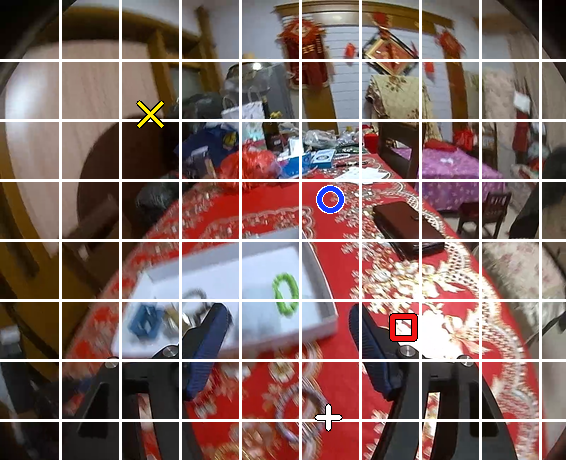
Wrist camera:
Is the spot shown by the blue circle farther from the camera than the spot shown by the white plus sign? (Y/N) Y
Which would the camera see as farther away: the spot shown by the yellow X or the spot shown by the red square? spot shown by the yellow X
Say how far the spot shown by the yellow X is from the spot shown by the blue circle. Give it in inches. 65.4
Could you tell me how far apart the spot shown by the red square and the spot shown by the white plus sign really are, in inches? 5.4
